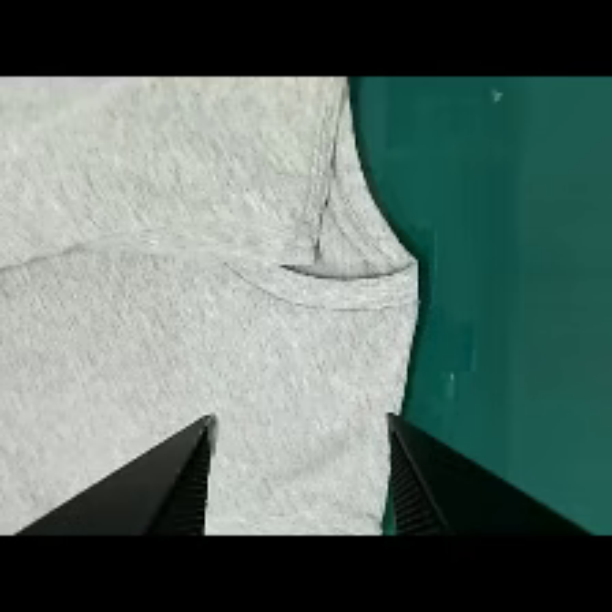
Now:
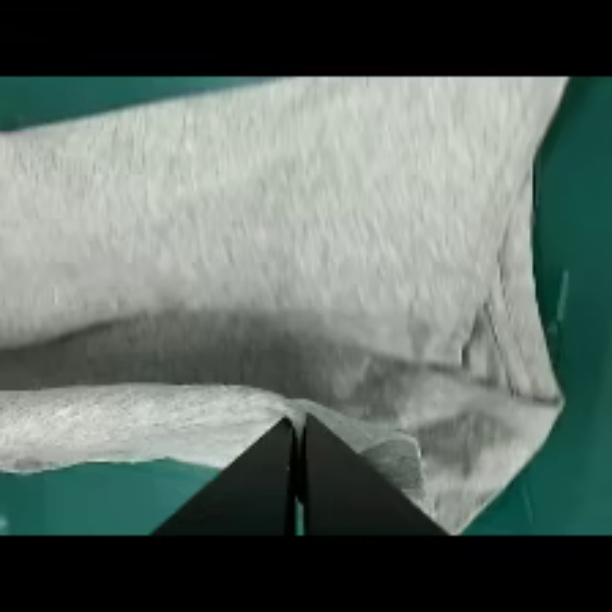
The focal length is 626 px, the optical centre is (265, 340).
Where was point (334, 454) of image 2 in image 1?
on the gripper
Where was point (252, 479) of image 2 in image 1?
on the gripper
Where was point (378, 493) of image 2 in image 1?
on the gripper
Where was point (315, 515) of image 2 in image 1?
on the gripper
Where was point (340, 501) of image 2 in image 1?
on the gripper
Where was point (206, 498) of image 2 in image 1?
on the gripper
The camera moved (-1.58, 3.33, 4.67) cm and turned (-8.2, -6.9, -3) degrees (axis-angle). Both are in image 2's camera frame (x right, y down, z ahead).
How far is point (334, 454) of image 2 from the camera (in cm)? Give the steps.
Match in image 1: it moves with the camera, so can't triangulate
Depth ≈ 13.7 cm
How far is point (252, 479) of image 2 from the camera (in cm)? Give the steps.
Match in image 1: it moves with the camera, so can't triangulate
Depth ≈ 12.5 cm
